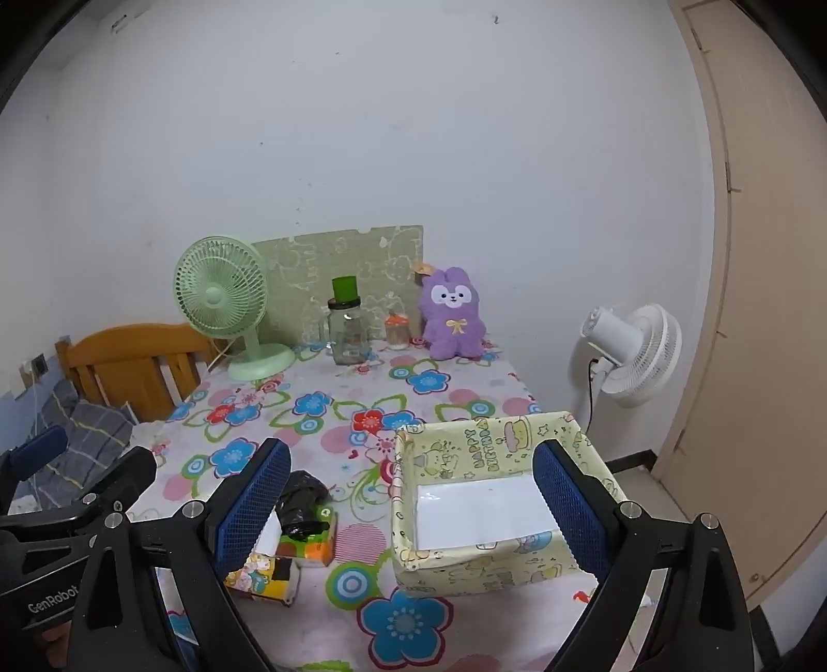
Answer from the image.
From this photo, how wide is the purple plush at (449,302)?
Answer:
12.0 cm
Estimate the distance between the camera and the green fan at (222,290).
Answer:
51.5 cm
